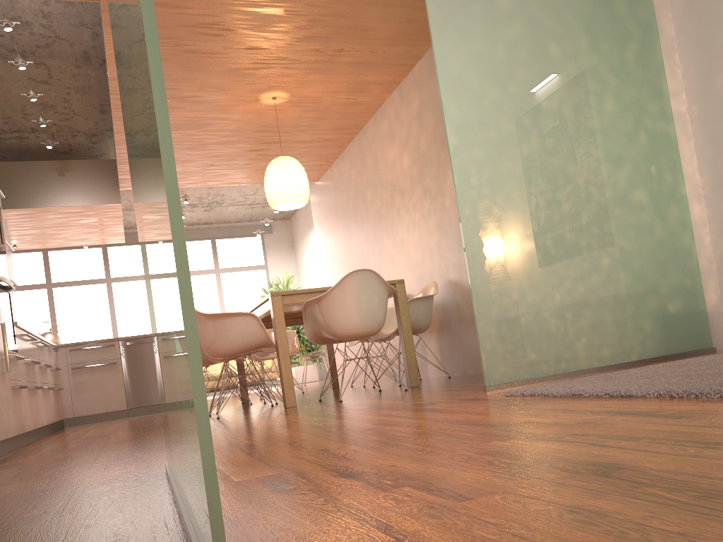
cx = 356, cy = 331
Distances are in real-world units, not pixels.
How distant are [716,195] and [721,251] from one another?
13.3 inches

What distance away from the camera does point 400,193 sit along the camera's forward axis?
20.3 ft

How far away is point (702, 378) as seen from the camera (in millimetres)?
2140

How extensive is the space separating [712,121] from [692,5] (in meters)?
0.72

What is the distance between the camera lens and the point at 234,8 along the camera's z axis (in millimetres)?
4326

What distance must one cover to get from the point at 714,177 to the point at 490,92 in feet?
5.06

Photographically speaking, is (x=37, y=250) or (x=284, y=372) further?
(x=37, y=250)

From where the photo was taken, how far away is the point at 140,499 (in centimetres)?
148

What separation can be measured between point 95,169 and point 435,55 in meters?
5.76

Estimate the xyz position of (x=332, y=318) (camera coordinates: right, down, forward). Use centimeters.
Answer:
(-17, -9, 425)

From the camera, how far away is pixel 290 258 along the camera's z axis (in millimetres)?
13002

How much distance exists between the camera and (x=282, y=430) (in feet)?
8.83

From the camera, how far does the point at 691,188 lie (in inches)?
151

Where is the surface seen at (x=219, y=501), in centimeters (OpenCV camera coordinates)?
(-15, 19, 68)

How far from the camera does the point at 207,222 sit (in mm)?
12334

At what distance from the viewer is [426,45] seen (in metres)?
5.24

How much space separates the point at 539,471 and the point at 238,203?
1078 centimetres

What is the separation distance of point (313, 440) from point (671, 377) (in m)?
1.35

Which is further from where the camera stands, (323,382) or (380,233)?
(323,382)

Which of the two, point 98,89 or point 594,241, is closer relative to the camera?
point 594,241

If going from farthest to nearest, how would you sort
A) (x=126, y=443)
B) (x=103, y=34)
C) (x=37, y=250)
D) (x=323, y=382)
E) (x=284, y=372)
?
(x=37, y=250)
(x=323, y=382)
(x=103, y=34)
(x=284, y=372)
(x=126, y=443)

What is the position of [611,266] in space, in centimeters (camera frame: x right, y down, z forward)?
(144, -37, 352)

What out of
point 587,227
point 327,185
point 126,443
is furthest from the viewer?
point 327,185
